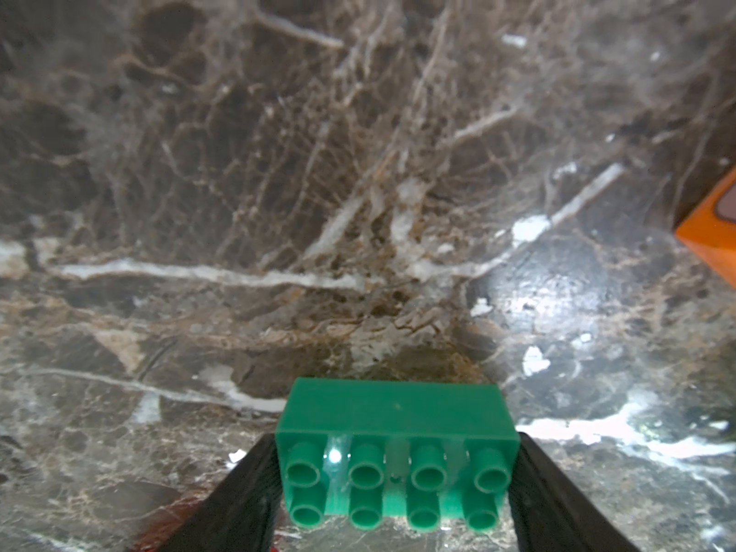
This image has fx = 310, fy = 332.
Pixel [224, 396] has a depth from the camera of 10.3 cm.
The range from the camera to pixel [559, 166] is 6.9 cm.
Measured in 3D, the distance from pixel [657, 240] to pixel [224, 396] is 13.1 cm.
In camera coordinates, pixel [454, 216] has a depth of 7.5 cm.
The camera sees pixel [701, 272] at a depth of 7.5 cm.
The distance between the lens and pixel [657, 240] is 7.3 cm.
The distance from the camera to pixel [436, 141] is 6.9 cm.
